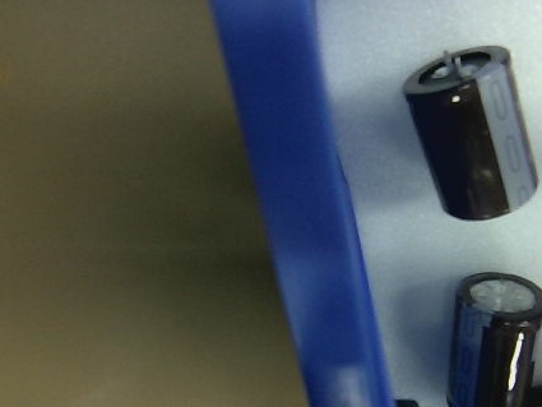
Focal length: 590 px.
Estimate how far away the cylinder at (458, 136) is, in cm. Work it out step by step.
True span ≈ 2.9 cm
Edge pixels: (423, 145), (524, 122)
Span in pixels = √((524 - 423)² + (145 - 122)²) = 104 px
Distance from the camera = focal length · true span / span in pixels = 590 · 2.9 / 104 = 16.5 cm
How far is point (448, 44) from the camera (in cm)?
18.3
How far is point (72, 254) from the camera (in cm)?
24.6
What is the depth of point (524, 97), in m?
0.191
